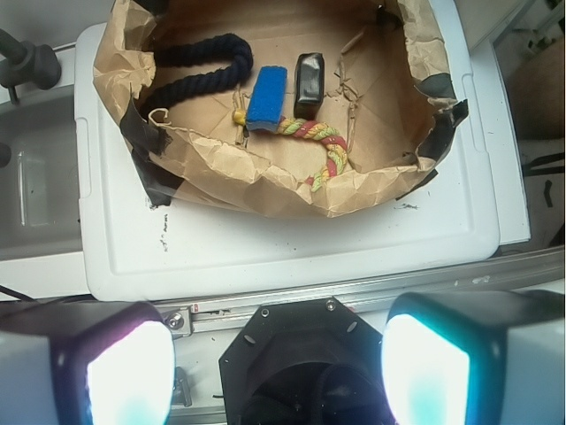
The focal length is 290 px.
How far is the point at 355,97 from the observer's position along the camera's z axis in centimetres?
28.3

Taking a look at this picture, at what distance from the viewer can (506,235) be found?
0.282m

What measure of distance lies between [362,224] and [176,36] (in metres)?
0.259

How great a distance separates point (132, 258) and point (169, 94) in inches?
6.47

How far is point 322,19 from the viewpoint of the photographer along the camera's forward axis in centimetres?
28.1

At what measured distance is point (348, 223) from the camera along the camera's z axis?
0.917ft

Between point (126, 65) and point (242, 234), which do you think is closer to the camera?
point (126, 65)

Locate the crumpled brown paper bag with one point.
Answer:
[265,177]

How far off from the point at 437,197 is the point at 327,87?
15.4 centimetres

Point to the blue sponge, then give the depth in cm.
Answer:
(265, 95), 25.7 cm

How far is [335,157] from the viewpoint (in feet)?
0.887

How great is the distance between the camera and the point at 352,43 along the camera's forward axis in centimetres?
27.6

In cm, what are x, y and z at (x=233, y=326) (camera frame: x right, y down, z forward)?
(-3.3, 10.5, 27.7)

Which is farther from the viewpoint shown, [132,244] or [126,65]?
[132,244]

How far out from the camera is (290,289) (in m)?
0.280

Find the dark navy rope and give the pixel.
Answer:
[203, 52]

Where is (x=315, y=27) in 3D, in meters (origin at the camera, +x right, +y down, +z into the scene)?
(0.046, -0.190, 0.283)

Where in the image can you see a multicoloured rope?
(336, 153)

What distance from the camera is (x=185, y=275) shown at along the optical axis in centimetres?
27.9

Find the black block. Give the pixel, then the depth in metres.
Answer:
(309, 85), 0.251 metres

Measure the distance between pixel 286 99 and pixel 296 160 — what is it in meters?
0.061
